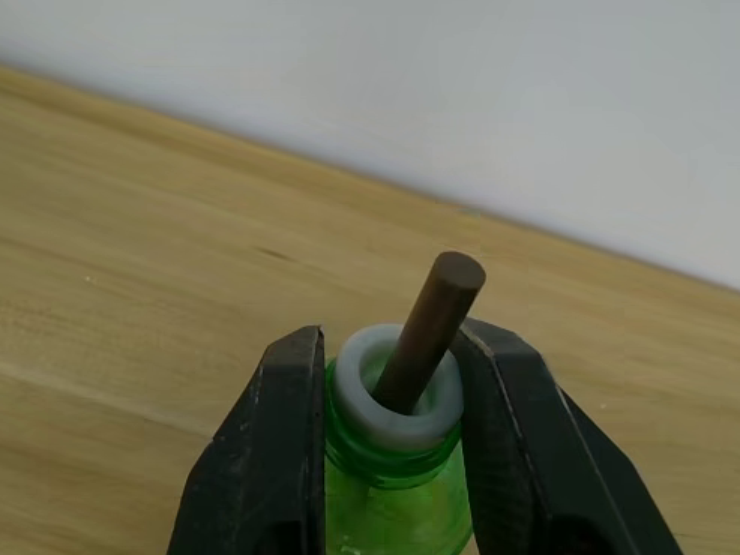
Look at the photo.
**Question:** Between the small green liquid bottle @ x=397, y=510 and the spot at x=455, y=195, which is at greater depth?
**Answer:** I'd go with the spot at x=455, y=195.

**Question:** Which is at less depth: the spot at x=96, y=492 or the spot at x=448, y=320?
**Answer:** Looks like the spot at x=448, y=320.

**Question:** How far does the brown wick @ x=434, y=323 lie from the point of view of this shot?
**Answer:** I'd say 7.6 cm.

